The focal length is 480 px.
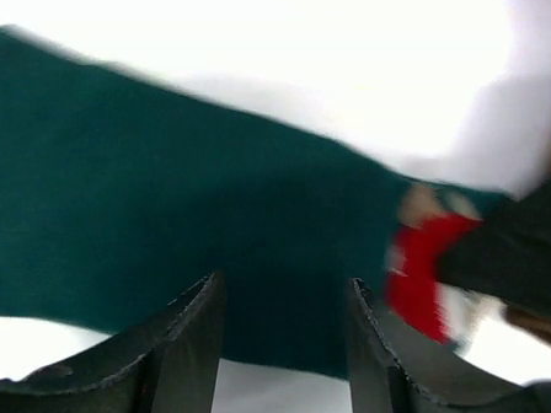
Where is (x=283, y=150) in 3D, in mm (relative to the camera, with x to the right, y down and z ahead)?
(3, -20, 179)

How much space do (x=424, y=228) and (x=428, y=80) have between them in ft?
0.213

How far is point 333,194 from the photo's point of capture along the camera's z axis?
0.602 feet

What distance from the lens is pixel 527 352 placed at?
0.720 feet

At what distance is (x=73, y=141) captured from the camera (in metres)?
0.158

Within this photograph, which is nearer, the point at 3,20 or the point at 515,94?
the point at 3,20

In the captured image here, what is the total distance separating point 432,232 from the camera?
0.590 feet

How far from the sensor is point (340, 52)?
18.8 cm

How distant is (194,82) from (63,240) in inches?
2.69

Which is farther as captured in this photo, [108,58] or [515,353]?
[515,353]

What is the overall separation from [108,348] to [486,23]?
0.672 ft

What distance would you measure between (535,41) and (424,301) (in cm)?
13.8

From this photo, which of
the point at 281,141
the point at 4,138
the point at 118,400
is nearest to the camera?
the point at 118,400

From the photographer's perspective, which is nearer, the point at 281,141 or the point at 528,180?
the point at 281,141

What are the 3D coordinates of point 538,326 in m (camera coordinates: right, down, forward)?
(0.121, 0.055, 0.211)

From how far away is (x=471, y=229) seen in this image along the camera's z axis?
6.56 inches

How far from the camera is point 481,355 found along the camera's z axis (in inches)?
8.31

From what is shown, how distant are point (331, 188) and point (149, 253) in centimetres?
7.0

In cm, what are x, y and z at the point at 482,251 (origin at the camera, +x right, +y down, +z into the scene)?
(7.3, 1.6, 16.4)

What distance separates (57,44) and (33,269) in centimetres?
7.1

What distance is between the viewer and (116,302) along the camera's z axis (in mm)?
161

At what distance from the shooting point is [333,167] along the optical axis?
18.5 cm

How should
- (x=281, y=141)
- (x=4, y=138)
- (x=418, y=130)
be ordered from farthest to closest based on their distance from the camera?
1. (x=418, y=130)
2. (x=281, y=141)
3. (x=4, y=138)
